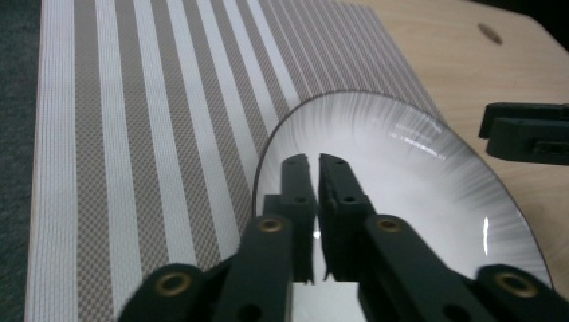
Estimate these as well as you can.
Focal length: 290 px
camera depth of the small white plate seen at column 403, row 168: 0.19 meters
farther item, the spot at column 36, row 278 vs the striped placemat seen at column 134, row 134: the striped placemat seen at column 134, row 134
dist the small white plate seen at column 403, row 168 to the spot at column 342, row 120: 0.05 meters
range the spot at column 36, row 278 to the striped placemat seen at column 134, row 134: 0.07 meters
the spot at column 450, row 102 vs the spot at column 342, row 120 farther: the spot at column 450, row 102
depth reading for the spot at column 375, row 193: 0.19 meters
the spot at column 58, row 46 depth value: 0.16 meters
